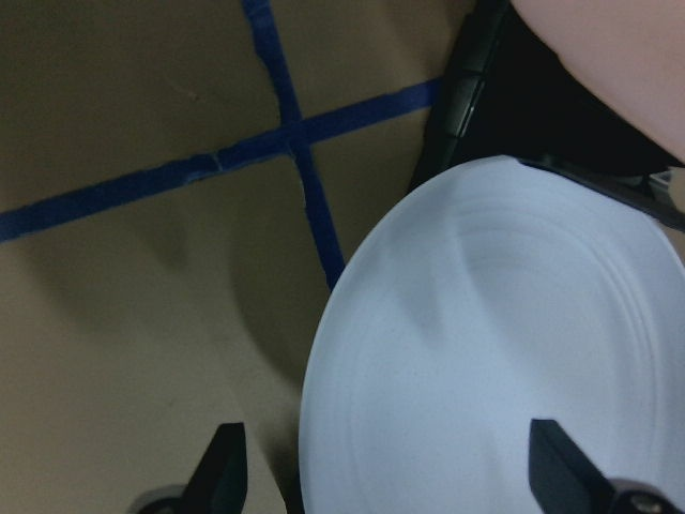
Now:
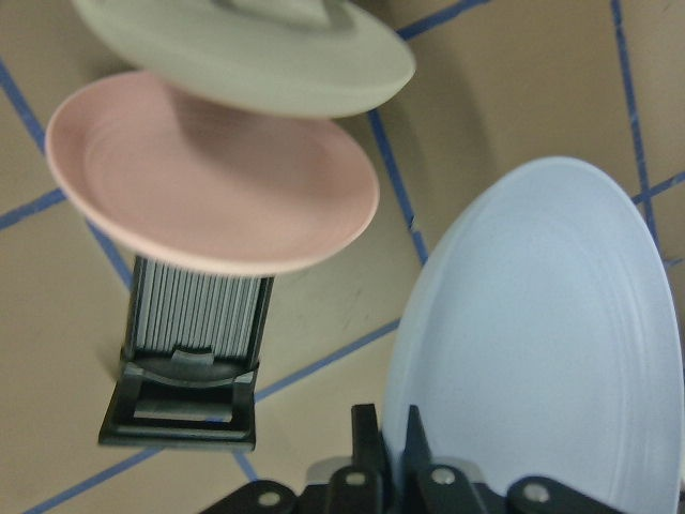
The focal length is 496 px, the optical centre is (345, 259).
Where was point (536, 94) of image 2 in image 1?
out of view
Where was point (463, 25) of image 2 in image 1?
out of view
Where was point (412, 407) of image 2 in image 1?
on the gripper
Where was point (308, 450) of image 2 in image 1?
out of view
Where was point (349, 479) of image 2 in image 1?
on the gripper
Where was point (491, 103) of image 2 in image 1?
out of view
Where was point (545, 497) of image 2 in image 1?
on the gripper
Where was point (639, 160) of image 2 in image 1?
out of view
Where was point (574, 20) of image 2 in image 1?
out of view
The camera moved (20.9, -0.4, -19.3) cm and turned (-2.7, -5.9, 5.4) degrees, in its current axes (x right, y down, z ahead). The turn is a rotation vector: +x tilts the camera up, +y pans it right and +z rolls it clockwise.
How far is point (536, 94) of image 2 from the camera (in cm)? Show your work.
Same point in image 1: out of view, so can't triangulate
Estimated depth ~ 45.1 cm
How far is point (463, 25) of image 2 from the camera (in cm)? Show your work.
Same point in image 1: out of view, so can't triangulate
Estimated depth ~ 41.7 cm
